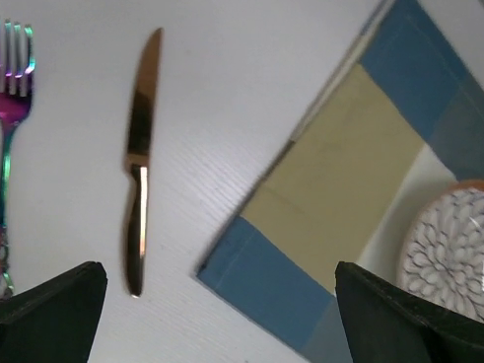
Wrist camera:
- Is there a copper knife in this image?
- Yes.
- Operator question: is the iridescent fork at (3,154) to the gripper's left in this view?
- Yes.
